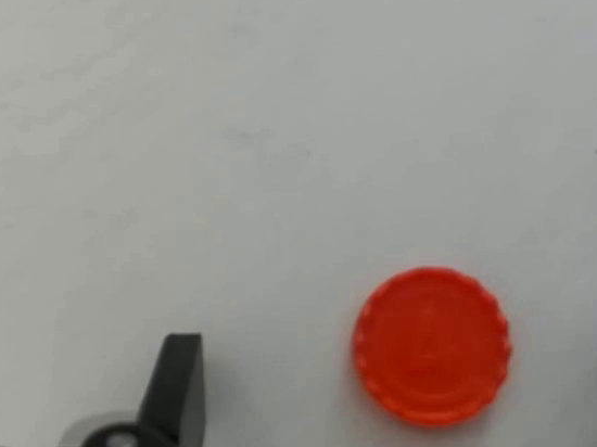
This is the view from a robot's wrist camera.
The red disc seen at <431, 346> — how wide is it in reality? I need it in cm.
Roughly 3.3 cm

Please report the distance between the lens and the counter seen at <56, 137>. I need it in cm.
Roughly 16.3 cm

